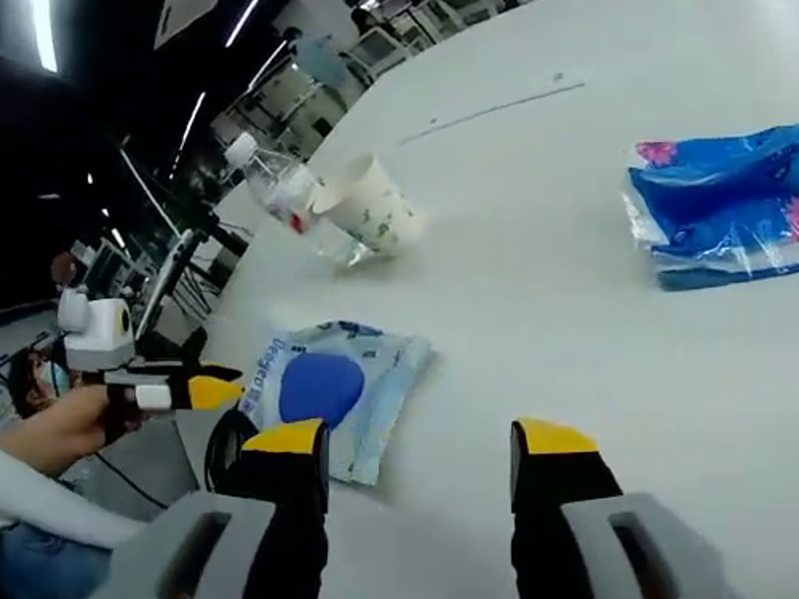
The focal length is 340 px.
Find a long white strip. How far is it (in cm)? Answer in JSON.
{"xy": [243, 18], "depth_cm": 345.7}
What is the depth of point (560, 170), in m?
0.241
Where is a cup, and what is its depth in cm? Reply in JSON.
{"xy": [365, 203], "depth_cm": 26.6}
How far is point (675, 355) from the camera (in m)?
0.120
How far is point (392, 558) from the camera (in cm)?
14.2
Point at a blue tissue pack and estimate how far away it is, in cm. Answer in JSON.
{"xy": [347, 374], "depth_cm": 23.9}
